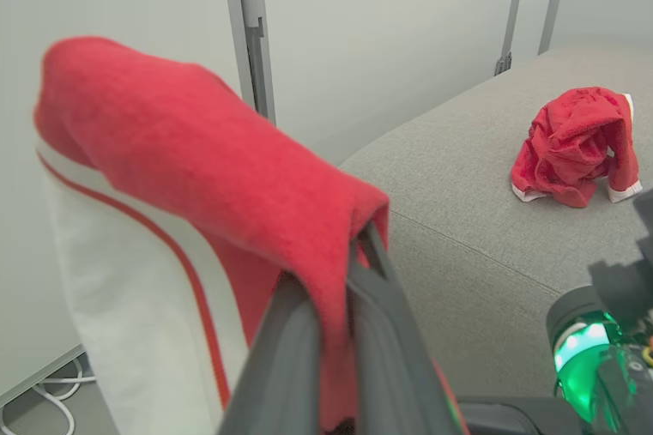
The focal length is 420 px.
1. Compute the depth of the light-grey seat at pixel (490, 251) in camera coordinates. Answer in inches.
The depth is 17.7in.
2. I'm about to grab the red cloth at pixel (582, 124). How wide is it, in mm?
Approximately 123mm.
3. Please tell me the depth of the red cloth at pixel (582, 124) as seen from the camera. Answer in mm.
It's roughly 426mm from the lens.
